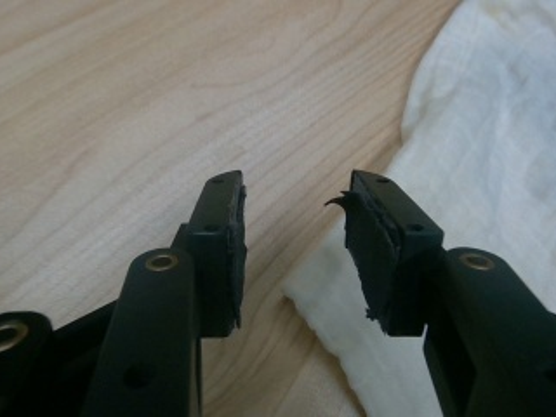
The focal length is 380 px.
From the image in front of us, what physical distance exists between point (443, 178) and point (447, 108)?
30 mm

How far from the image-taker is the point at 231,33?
0.152m

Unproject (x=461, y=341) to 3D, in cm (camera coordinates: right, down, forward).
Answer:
(3.1, 2.2, 6.4)

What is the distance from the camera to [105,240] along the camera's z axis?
124 millimetres

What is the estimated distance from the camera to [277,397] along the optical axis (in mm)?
115

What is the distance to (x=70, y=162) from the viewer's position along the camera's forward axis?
13.1 cm

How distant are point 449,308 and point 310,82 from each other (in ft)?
0.350

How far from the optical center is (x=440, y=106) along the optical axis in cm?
15.0

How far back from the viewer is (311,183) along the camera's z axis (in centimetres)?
13.6

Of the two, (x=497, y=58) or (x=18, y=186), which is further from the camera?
(x=497, y=58)

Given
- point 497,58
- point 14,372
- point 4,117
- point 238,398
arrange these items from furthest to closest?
point 497,58 > point 4,117 > point 238,398 > point 14,372

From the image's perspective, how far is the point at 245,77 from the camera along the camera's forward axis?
147 millimetres

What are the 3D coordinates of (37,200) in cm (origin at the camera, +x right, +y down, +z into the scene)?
(-8.2, -0.3, 12.6)

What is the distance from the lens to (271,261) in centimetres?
12.7

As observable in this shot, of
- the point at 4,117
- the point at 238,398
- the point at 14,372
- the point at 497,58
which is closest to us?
the point at 14,372

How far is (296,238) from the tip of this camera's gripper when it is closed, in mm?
20

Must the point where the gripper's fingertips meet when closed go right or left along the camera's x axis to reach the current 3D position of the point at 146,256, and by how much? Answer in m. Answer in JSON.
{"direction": "left", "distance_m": 0.033}

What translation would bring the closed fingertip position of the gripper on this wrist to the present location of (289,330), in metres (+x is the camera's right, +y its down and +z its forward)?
(-0.004, 0.037, 0.009)

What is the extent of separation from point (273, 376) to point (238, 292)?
0.152 feet

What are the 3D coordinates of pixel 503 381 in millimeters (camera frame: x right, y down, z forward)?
(30, 23, 51)

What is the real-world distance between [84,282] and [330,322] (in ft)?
0.266

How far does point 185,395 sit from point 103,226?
93mm

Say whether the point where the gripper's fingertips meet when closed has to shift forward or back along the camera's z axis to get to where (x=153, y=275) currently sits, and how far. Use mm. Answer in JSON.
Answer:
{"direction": "back", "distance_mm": 43}

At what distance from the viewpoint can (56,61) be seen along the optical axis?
0.142m

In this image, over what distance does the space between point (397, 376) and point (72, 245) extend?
114 millimetres

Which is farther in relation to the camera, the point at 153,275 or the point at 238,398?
the point at 238,398

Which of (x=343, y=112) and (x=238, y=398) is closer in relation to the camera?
(x=238, y=398)
